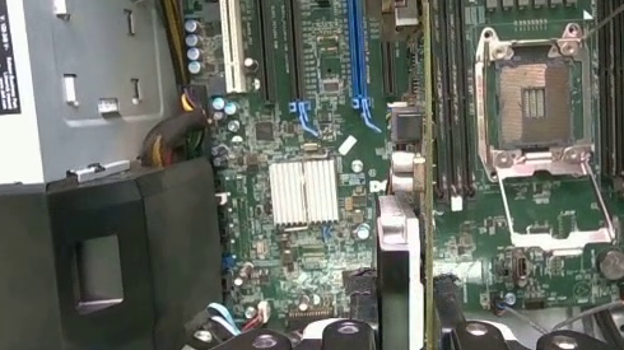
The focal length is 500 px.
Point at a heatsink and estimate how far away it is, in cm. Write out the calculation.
Position in the image: (304, 192)
Edge pixels: (271, 193), (336, 190)
Size in the image = sqrt((336 - 271)**2 + (193 - 190)**2) = 65 px
Real size ~ 4.4 cm
Distance = focal length * real size / size in the image = 500 * 4.4 / 65 = 33.8 cm
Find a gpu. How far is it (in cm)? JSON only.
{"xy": [399, 262], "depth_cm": 13.3}
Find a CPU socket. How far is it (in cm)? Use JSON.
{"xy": [540, 97], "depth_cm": 33.4}
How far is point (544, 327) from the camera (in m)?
0.351
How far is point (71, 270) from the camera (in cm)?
20.8
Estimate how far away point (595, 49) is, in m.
0.333
